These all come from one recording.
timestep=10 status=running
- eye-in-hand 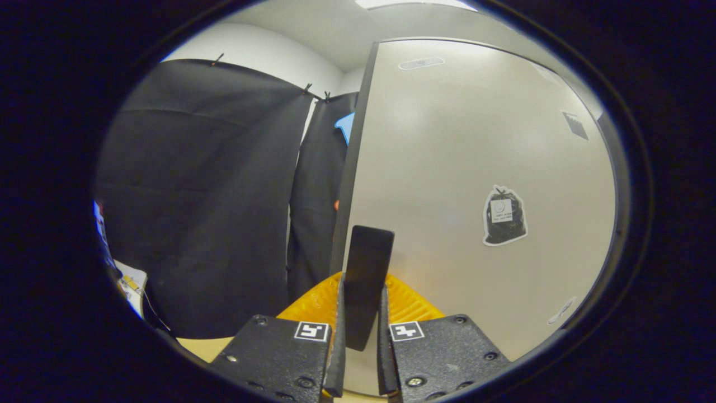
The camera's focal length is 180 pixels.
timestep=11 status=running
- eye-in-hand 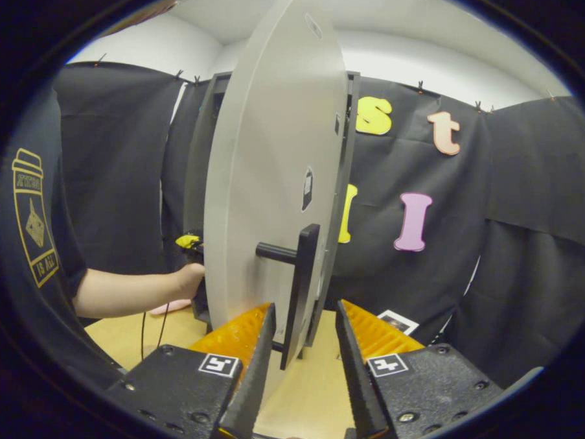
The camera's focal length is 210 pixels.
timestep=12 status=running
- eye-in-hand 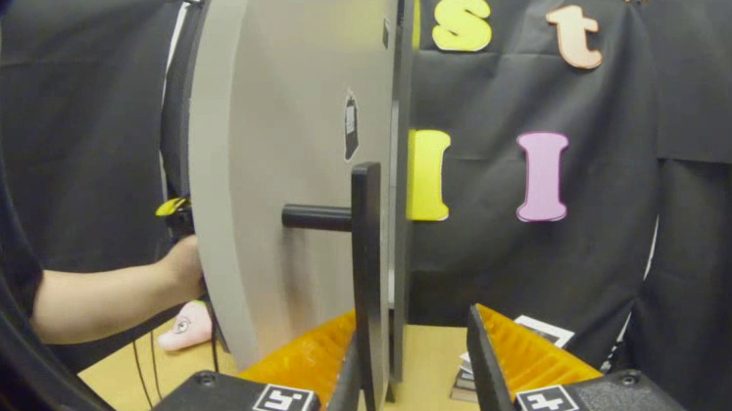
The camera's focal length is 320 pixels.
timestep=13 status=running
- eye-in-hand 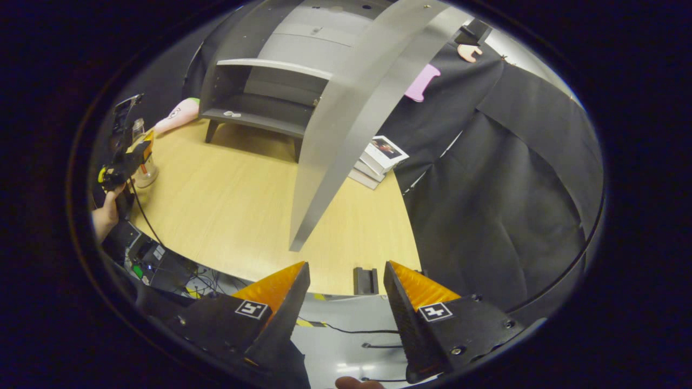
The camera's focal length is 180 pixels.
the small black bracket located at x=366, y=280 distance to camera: 36.9 cm
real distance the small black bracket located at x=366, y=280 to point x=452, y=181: 88.3 cm
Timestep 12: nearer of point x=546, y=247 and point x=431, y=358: point x=431, y=358
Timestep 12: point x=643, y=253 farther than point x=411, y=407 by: 20.0 cm
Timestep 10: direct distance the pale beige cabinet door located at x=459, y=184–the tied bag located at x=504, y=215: 4.4 cm
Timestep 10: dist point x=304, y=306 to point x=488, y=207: 14.3 cm
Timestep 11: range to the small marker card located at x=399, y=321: 60.0 cm
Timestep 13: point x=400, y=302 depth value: 8.8 cm
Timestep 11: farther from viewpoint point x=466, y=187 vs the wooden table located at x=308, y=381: point x=466, y=187
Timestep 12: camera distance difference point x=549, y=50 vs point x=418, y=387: 13.0 cm
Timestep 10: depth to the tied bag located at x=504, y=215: 10.0 cm
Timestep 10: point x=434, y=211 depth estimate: 13.0 cm
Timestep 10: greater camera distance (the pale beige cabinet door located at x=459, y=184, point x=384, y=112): point x=384, y=112
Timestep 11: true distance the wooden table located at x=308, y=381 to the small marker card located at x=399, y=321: 39.2 cm
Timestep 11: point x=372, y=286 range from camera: 84.7 cm
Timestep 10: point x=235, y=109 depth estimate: 86.5 cm
